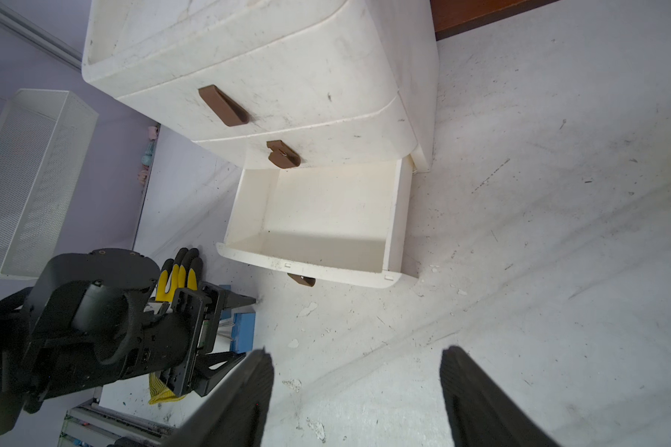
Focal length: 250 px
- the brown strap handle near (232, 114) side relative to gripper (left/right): left
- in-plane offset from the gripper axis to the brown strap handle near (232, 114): left by 4 inches, then up by 3 inches
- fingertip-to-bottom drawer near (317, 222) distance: 12 inches
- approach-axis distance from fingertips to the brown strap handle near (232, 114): 6 inches
